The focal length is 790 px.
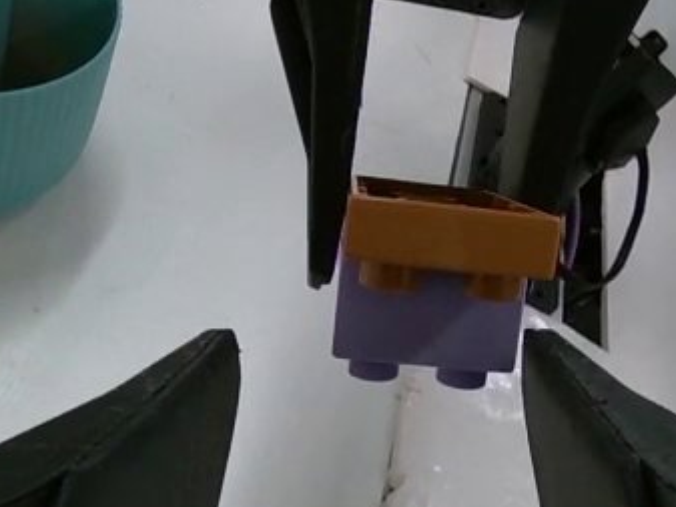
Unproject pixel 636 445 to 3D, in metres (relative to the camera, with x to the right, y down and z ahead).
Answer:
(0.033, 0.021, 0.084)

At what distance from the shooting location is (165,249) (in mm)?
402

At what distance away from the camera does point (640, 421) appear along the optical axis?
9.3 cm

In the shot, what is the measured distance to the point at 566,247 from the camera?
1.726 feet

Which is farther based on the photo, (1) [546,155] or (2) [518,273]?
(1) [546,155]

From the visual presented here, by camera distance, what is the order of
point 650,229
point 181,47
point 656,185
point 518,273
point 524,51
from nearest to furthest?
point 518,273, point 524,51, point 181,47, point 650,229, point 656,185

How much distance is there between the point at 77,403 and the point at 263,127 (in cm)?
21.5

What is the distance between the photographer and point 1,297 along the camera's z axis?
0.351m

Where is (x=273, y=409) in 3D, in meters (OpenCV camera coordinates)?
(-0.029, 0.073, 0.369)

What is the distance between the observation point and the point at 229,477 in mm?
341

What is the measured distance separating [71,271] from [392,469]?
176mm

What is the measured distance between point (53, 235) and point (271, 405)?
0.131 metres

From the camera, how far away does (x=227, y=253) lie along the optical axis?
416mm

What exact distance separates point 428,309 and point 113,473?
5.7 cm

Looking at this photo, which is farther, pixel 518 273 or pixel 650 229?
pixel 650 229

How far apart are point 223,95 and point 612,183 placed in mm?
314

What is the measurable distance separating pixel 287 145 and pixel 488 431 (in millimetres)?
208

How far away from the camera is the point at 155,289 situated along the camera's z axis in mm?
385

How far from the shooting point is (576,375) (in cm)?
11.0

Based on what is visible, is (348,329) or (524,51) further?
(524,51)

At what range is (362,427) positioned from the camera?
1.255 feet

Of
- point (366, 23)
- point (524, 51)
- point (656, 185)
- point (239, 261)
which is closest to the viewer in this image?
point (366, 23)

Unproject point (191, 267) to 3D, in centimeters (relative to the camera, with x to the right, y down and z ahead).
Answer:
(-7.2, 0.7, 40.1)
